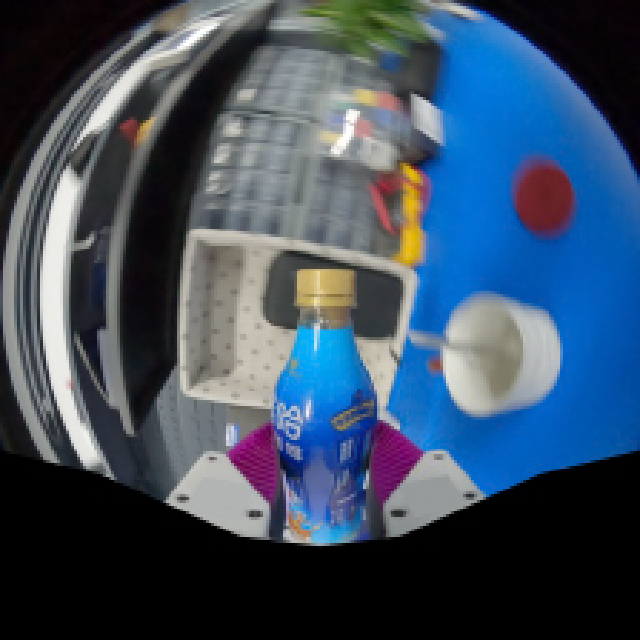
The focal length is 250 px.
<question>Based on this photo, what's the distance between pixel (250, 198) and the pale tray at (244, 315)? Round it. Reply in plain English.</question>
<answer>Around 21 cm.</answer>
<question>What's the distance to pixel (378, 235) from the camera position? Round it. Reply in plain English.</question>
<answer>It's roughly 44 cm from the lens.</answer>
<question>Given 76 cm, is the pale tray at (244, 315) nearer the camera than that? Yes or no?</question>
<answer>yes</answer>
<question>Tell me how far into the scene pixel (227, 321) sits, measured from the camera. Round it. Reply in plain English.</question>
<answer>Its depth is about 41 cm.</answer>
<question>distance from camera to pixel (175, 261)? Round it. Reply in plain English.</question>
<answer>Looks like 49 cm.</answer>
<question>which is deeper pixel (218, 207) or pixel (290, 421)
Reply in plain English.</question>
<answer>Pixel (218, 207) is the farther one.</answer>
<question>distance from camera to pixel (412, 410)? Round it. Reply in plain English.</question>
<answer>Close to 36 cm.</answer>
